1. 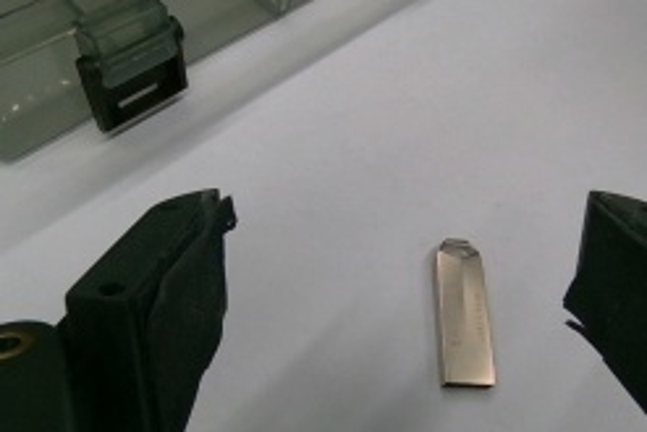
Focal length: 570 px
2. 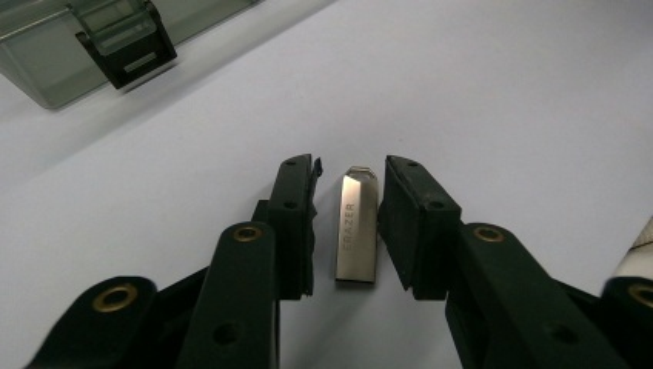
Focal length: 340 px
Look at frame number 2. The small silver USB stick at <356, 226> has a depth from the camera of 11 cm.
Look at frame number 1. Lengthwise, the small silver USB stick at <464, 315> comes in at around 4 cm.
